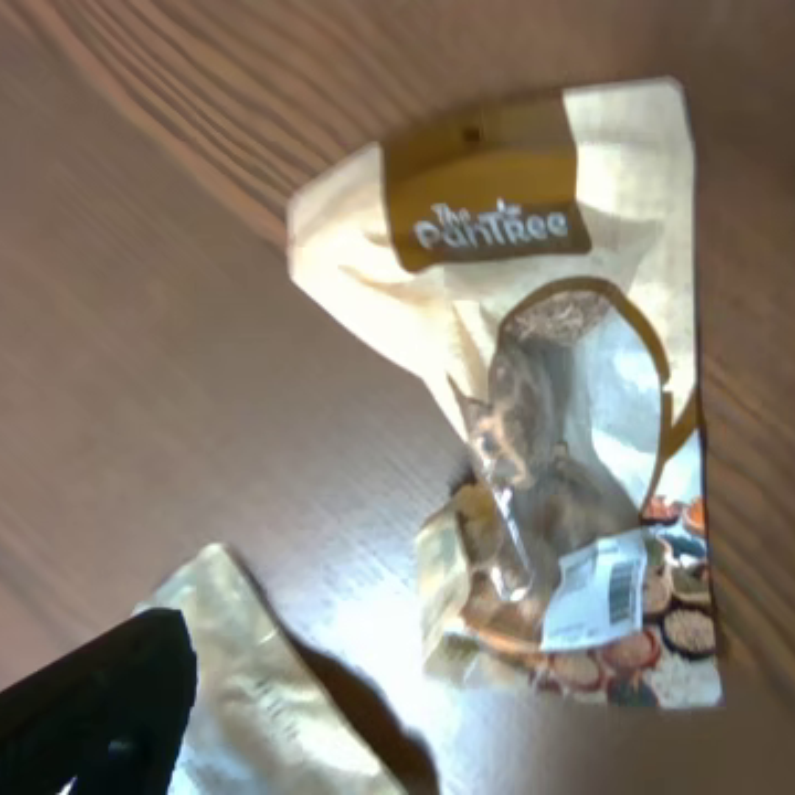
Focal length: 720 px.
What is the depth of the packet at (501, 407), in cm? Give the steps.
True span ~ 21.3 cm
Edges: (485, 107), (516, 684)
Span in the image = sqrt((516 - 485)**2 + (684 - 107)**2) = 578 px
Distance = focal length * true span / span in the image = 720 * 21.3 / 578 = 26.5 cm
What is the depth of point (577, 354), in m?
0.26
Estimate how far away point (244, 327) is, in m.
0.29
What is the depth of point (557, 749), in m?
0.29
